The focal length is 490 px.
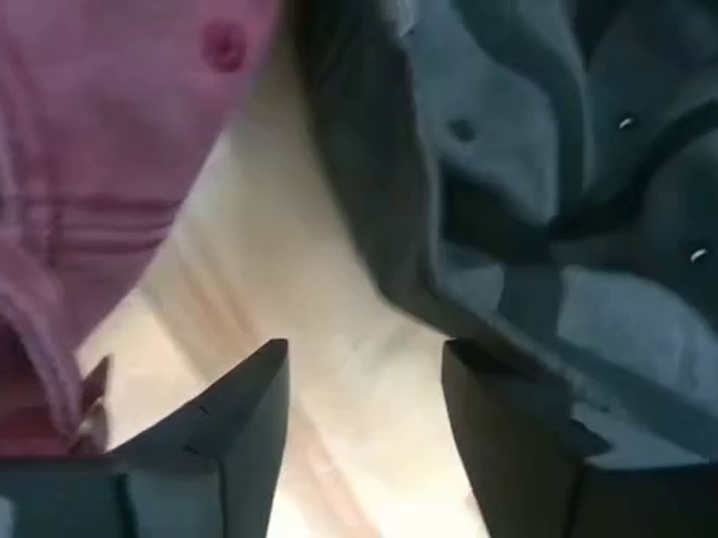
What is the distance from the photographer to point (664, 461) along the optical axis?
59 mm

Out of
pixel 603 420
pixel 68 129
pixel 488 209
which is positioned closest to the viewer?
pixel 603 420

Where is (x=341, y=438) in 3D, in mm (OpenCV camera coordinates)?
(-6, 55, 158)

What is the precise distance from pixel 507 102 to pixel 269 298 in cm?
9.6

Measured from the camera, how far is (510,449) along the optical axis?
7.7cm

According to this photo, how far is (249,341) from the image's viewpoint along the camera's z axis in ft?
0.45

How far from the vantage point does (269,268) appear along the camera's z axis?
13.9 centimetres

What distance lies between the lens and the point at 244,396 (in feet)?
0.24

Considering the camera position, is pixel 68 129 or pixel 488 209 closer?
pixel 68 129

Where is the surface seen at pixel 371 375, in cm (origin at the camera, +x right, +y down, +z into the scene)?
(0.4, 3.6, 16.3)

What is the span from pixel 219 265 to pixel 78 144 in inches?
1.79

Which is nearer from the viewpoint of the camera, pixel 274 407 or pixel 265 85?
pixel 274 407

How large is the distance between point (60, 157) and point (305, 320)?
3.09 inches

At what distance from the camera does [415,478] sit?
178 millimetres

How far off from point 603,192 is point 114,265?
0.526ft

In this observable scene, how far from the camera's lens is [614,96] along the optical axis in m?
0.17

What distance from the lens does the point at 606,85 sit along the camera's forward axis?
0.17m

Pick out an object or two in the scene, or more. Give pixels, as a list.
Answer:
- black hat [558,196]
